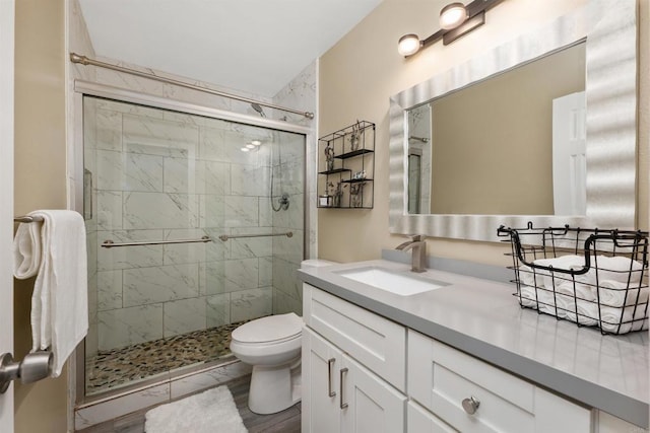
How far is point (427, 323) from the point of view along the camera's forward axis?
2.35ft

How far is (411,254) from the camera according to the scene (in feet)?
4.60

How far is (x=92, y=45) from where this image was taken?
7.09ft

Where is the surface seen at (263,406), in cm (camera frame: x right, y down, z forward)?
(-36, 112, 167)

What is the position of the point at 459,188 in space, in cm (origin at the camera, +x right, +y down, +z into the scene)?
(62, -13, 130)

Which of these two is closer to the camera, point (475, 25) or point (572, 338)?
point (572, 338)

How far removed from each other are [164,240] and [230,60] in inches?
61.8

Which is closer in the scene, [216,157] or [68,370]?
[68,370]

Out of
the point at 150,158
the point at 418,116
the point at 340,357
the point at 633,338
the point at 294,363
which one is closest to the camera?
the point at 633,338

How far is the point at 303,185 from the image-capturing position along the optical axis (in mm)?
2457

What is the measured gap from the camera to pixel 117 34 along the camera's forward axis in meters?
2.03

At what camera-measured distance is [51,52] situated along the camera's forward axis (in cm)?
118

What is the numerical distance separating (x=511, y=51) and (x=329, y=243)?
1.54 meters

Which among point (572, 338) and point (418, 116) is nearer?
point (572, 338)

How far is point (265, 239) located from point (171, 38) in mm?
1712

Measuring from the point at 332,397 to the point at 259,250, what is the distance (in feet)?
5.56

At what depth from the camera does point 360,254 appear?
1871 millimetres

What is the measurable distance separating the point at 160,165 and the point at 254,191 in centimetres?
75

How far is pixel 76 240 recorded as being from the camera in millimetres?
985

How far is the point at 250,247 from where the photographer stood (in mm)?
2561

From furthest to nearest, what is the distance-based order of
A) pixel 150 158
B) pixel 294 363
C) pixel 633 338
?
pixel 150 158, pixel 294 363, pixel 633 338

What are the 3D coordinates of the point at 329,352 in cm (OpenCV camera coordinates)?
(2, 52, 109)

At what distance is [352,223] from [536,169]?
3.59 ft
